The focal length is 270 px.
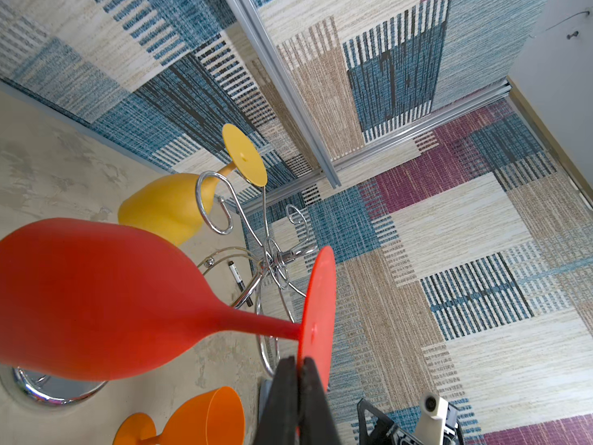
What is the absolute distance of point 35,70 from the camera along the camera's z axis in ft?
1.42

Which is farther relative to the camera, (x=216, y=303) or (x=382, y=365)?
(x=382, y=365)

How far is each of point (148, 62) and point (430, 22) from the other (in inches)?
21.61

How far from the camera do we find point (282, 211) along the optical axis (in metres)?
1.00

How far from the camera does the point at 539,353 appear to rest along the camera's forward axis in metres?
0.65

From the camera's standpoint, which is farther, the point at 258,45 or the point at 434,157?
the point at 434,157

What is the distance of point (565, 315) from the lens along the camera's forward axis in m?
0.65

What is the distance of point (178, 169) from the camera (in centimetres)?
75.0

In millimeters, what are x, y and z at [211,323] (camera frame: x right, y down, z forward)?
(-35, 39, 115)

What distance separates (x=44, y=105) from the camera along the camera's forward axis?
473 millimetres

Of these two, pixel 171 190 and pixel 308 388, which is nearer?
pixel 308 388

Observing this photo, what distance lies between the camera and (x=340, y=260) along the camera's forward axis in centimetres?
88.6

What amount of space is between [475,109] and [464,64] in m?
0.20

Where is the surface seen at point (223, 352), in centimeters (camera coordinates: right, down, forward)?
(-17.5, 29.3, 66.6)

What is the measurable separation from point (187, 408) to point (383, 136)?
2.740 feet

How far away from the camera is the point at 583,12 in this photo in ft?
5.23

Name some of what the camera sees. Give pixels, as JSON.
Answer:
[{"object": "wine glass rack", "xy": [43, 393]}, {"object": "red wine glass", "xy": [90, 301]}, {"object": "orange glass", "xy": [195, 424]}]

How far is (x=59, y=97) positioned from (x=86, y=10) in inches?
6.58
